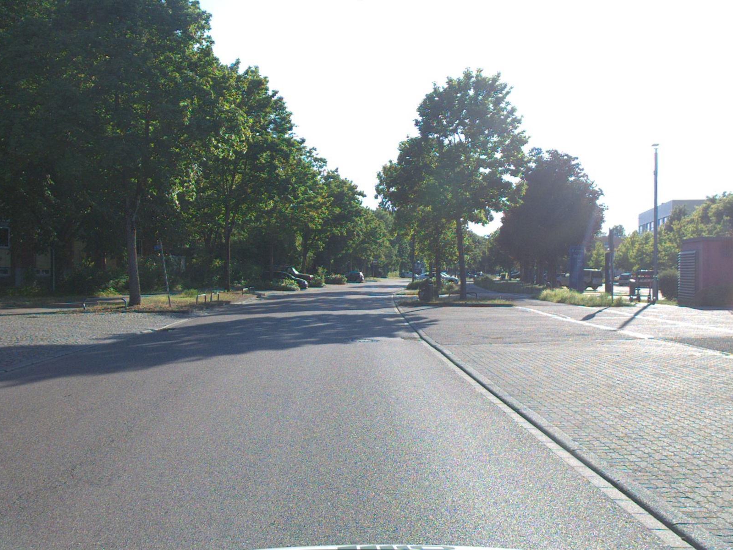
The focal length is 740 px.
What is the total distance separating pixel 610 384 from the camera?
10.3m

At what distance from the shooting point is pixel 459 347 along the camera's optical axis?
1596 centimetres

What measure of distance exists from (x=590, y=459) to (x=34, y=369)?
947 centimetres

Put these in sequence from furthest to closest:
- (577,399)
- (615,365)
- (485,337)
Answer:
(485,337) > (615,365) > (577,399)

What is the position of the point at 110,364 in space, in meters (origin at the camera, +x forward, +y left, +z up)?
(12.64, 4.39, -1.46)

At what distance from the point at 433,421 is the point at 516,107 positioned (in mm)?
30241

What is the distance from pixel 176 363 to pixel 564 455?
26.0 ft

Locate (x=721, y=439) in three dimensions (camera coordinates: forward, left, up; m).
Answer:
(6.87, -3.27, -1.45)

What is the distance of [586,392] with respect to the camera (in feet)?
32.1

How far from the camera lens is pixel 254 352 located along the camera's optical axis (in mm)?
14114

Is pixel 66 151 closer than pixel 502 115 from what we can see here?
Yes

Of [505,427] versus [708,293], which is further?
[708,293]

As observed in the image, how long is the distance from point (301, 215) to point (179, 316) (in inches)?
1327

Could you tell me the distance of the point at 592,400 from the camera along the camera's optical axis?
9074mm

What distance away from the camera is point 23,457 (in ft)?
20.1

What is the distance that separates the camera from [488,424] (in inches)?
303

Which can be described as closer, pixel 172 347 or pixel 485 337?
pixel 172 347

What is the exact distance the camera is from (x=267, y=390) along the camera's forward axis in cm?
965

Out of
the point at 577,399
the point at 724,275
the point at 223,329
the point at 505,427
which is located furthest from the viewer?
the point at 724,275

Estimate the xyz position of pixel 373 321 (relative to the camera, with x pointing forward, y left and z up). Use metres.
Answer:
(24.56, -0.24, -1.47)

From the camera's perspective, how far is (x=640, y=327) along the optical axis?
760 inches

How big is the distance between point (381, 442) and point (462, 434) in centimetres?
91

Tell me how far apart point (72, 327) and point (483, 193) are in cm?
2021
